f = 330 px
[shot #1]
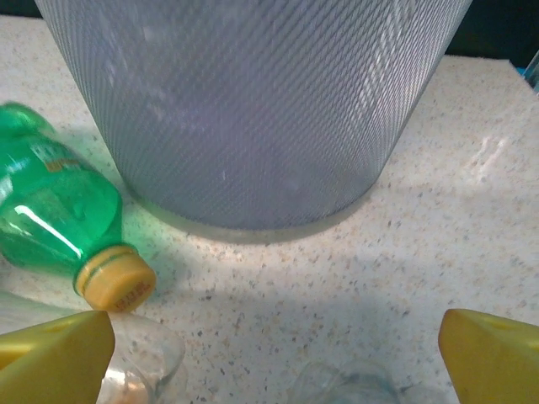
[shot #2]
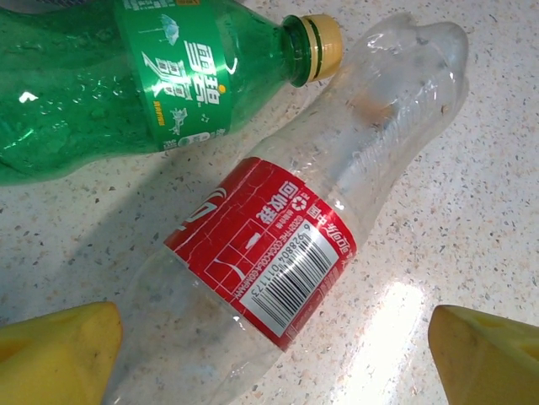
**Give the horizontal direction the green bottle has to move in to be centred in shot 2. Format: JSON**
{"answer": "right"}

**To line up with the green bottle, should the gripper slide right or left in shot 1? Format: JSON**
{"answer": "left"}

